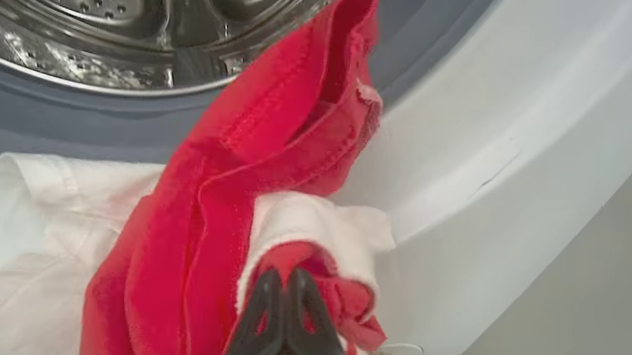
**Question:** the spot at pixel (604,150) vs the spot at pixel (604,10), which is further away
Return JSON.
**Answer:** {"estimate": "spot at pixel (604,150)"}

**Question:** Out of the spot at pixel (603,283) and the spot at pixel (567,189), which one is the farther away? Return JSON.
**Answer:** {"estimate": "spot at pixel (603,283)"}

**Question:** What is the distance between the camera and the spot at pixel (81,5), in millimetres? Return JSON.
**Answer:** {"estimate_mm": 497}

